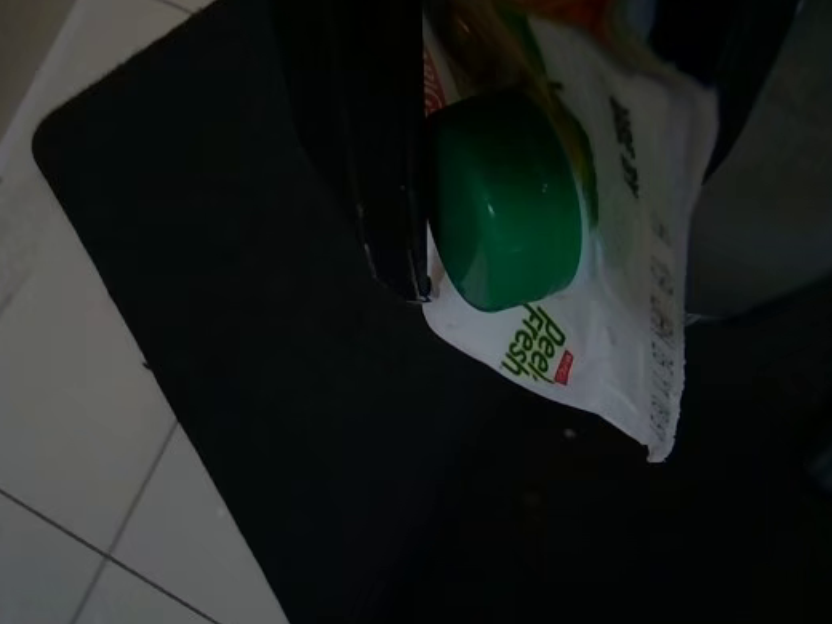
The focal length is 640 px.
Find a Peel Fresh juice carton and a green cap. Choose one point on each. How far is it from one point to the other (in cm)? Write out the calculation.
Peel Fresh juice carton: pixel (573, 274), depth ≈ 8.3 cm
Green cap: pixel (508, 200), depth ≈ 7.2 cm
Offset in the image plane ≈ 1.2 cm
Depth offset = 8.3 - 7.2 = 1.1 cm
Distance = sqrt(offset in the image plane^2 + depth offset^2) = sqrt(1.2^2 + 1.1^2) = 1.6 cm
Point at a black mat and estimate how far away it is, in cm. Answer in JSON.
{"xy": [335, 450], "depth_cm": 67.9}
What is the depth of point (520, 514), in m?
0.646
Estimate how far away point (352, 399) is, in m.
0.681
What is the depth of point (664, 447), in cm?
9.1
